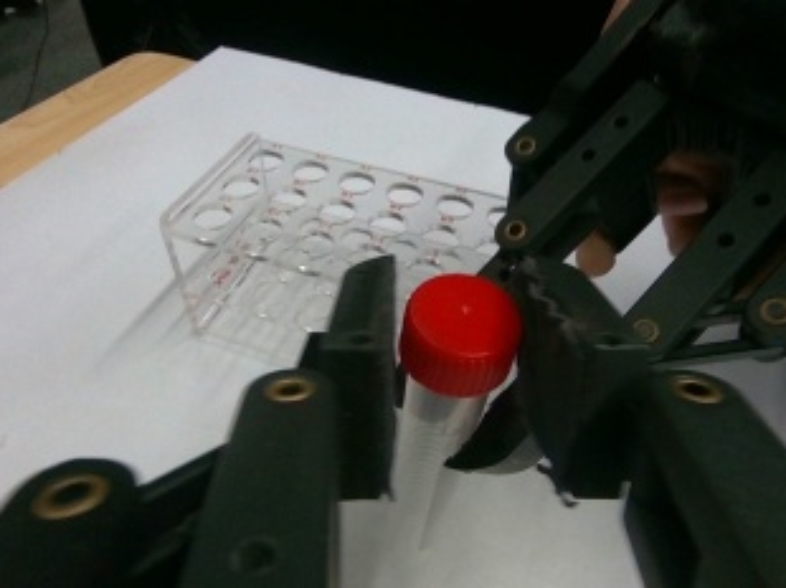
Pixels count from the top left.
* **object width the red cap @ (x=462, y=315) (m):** 0.020
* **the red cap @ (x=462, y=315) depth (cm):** 9.6
